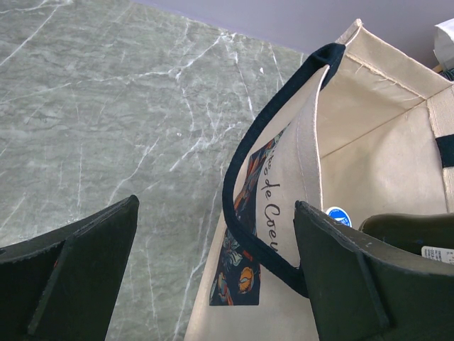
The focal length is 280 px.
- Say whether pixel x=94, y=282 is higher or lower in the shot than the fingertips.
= lower
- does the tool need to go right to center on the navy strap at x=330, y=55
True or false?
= true
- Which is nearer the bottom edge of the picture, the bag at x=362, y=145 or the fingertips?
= the fingertips
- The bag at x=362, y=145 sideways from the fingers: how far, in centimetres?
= 19.8 to the right
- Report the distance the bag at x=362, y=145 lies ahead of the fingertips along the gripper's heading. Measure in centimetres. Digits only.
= 20.1
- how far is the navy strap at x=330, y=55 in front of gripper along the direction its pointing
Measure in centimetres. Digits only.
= 15.4
